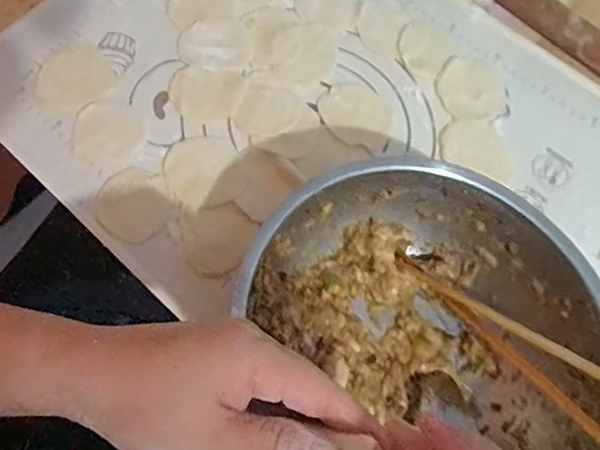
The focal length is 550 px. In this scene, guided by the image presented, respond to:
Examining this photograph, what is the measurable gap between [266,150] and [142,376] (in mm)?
255

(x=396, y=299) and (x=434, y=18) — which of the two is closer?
(x=396, y=299)

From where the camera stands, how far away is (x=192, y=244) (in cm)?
42.4

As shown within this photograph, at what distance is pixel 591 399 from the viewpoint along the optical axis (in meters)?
0.392

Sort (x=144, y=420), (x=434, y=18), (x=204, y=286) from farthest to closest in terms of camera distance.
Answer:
(x=434, y=18), (x=204, y=286), (x=144, y=420)

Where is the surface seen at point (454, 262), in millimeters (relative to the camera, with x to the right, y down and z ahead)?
(110, 25, 449)

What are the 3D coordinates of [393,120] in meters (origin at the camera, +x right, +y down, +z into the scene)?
(0.077, -0.091, 0.488)

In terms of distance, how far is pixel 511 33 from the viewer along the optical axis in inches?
21.38

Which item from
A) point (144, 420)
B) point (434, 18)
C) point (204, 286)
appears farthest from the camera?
point (434, 18)

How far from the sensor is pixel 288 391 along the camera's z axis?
0.805ft

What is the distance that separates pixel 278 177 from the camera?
44.9 centimetres

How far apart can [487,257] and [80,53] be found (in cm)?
36.4

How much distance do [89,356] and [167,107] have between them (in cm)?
26.3

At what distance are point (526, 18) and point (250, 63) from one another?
26.3 cm

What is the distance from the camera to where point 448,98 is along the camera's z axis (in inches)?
19.78

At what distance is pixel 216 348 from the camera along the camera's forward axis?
0.239 meters

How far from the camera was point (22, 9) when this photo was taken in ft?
1.447

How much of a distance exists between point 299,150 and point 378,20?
16.0cm

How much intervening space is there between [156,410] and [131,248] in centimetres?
20.7

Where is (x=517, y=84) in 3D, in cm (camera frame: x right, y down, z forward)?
(18.8, -12.7, 52.1)

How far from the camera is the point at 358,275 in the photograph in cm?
43.5

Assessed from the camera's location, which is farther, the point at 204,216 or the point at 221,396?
the point at 204,216
